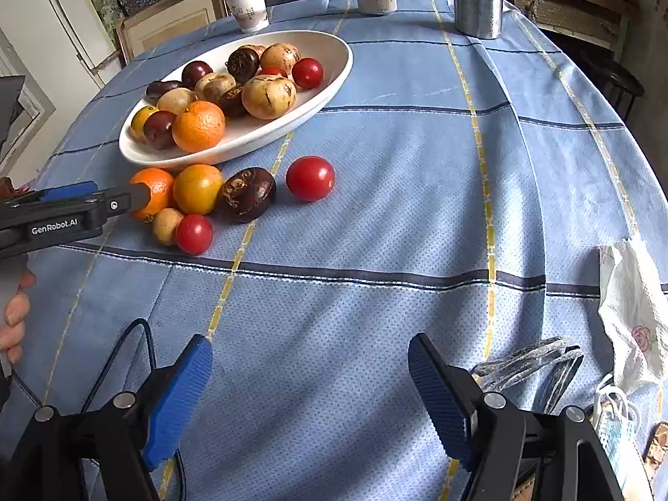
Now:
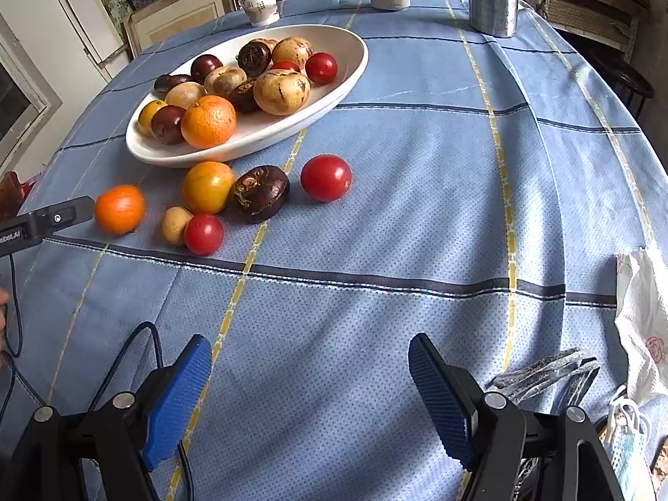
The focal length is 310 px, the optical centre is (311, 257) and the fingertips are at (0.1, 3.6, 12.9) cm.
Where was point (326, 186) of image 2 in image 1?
[311, 186]
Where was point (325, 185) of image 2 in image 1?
[310, 185]
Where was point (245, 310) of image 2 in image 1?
[234, 306]
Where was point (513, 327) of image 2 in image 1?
[493, 317]
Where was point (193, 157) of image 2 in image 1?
[183, 161]
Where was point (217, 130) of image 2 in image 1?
[207, 134]
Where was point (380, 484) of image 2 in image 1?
[365, 471]
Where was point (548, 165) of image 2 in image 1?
[528, 161]
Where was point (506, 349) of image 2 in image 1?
[487, 338]
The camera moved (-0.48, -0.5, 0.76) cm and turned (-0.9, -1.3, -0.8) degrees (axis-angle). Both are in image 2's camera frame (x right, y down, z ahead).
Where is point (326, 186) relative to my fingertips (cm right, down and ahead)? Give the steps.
In image 1: (311, 186)
Lens distortion: small
With the camera's turn undone = (311, 186) rotated by (0.9, 1.3, 0.8) degrees = (319, 181)
Parallax in x = 319 − 326 = -7 px, too small to triangulate
Estimated depth ≈ 18.4 cm
Right of the camera = (x − centre x) × depth ÷ focal length = (326 − 311) × 18.4 ÷ 310 = 0.9 cm
Down from the camera = (y − centre y) × depth ÷ focal length = (186 − 257) × 18.4 ÷ 310 = -4.2 cm
From the fingertips = (right, down, depth) − fingertips = (0.9, -4.2, 18.4) − (0.1, 3.6, 12.9) = (0.8, -7.8, 5.5) cm
Between the fingers? no
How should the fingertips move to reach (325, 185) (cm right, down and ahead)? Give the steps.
In image 1: (310, 185)
Lens distortion: small
With the camera's turn undone = (310, 185) rotated by (0.9, 1.3, 0.8) degrees = (318, 180)
Parallax in x = 318 − 325 = -7 px, too small to triangulate
Estimated depth ≈ 18.4 cm
Right of the camera = (x − centre x) × depth ÷ focal length = (325 − 311) × 18.4 ÷ 310 = 0.8 cm
Down from the camera = (y − centre y) × depth ÷ focal length = (185 − 257) × 18.4 ÷ 310 = -4.3 cm
From the fingertips = (right, down, depth) − fingertips = (0.8, -4.3, 18.4) − (0.1, 3.6, 12.9) = (0.7, -7.9, 5.5) cm
Between the fingers? no
